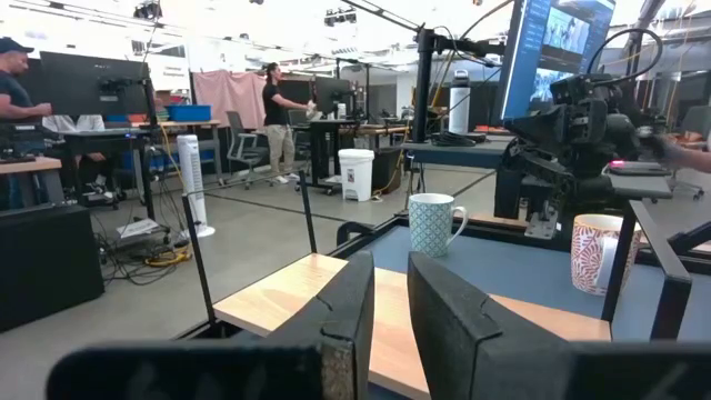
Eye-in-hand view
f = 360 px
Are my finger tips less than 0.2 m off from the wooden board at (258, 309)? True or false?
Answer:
false
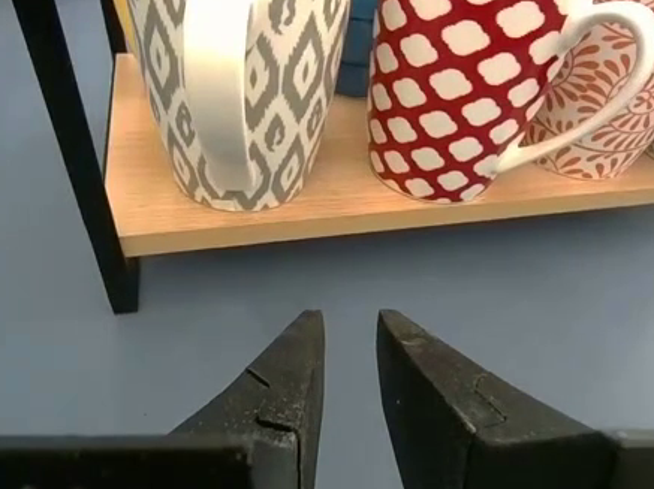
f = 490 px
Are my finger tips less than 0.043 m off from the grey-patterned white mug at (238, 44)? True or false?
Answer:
false
